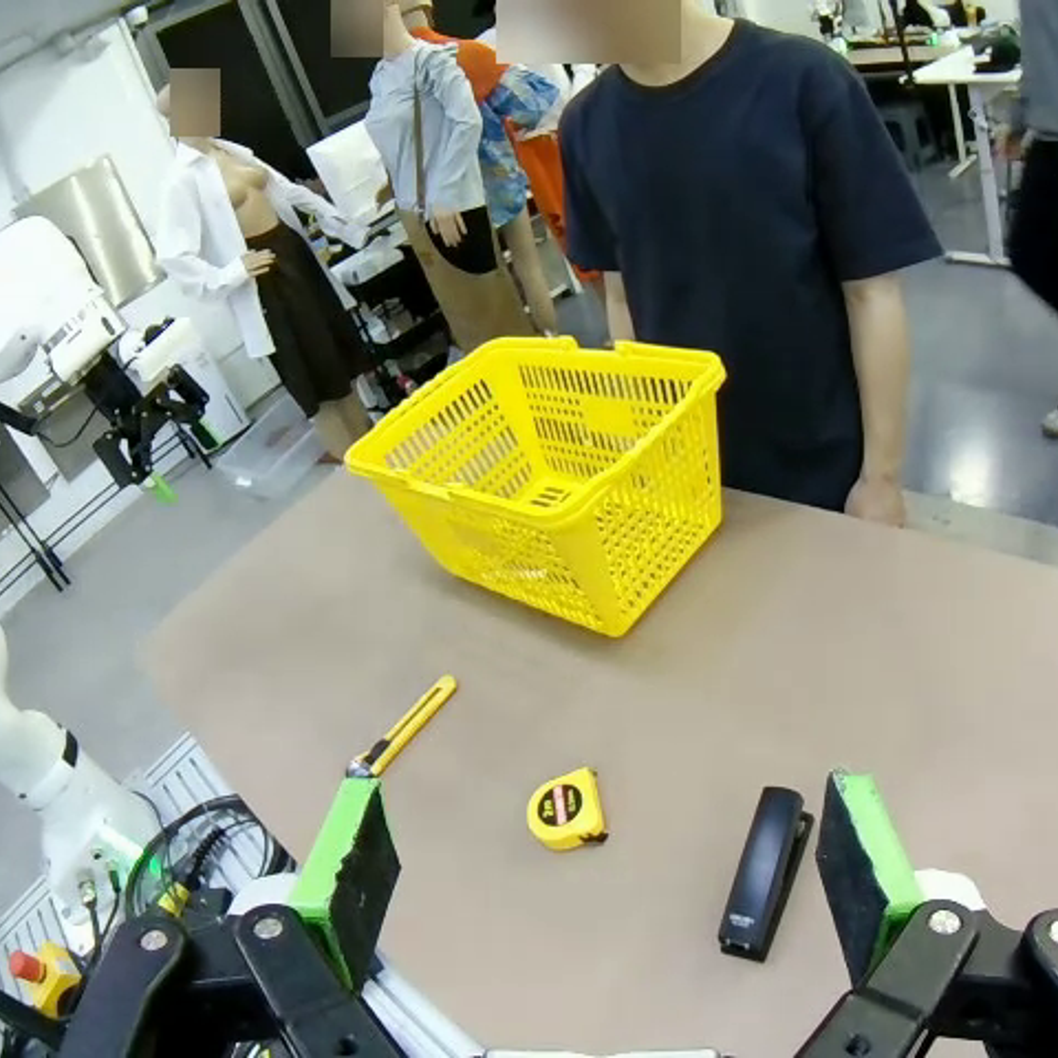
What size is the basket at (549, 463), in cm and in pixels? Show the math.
Physical size ≈ 35.8 cm
Edges: (366, 476), (720, 494)
Size in the image = sqrt((720 - 366)^2 + (494 - 476)^2) = 354 px
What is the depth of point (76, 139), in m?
3.09
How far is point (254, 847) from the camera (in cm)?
88.0
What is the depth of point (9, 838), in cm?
213.8
